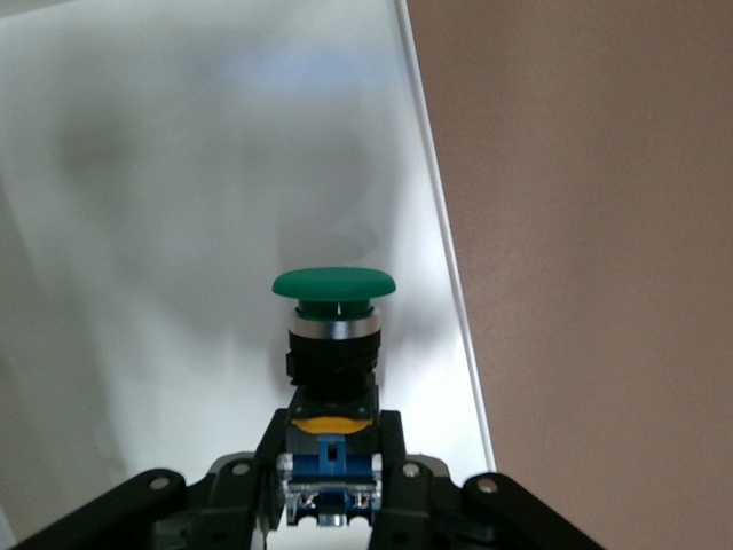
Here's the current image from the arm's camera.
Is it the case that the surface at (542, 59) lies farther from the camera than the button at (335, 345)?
yep
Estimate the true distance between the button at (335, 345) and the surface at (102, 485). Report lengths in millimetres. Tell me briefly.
About 146 mm, straight-line.
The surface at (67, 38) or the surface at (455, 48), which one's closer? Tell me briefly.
The closer one is the surface at (67, 38).
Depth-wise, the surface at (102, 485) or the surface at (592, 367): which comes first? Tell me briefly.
The surface at (102, 485) is the nearer one.
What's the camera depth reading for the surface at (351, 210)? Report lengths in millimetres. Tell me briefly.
Roughly 172 mm.
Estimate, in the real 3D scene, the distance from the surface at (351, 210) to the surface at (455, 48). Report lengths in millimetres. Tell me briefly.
Around 121 mm.
